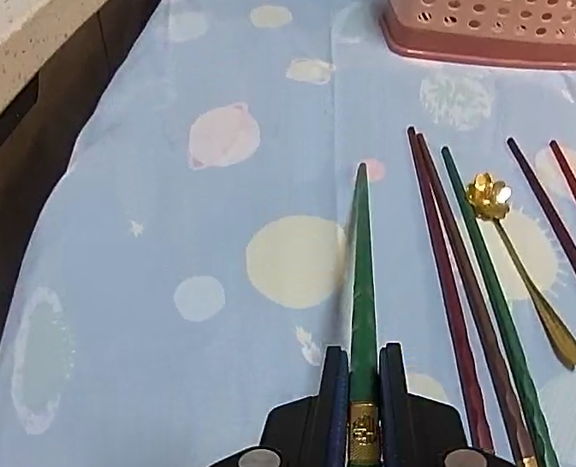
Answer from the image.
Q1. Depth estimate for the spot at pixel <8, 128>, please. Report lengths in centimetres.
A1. About 31.0 centimetres.

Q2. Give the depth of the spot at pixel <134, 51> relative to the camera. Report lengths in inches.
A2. Roughly 14.8 inches.

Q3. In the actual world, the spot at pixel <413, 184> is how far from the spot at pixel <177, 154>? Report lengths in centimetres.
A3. ~13.8 centimetres

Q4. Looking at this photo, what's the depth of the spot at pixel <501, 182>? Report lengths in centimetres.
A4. About 28.1 centimetres.

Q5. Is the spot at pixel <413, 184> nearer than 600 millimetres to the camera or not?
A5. yep

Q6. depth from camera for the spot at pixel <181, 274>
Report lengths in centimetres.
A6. About 25.4 centimetres from the camera.

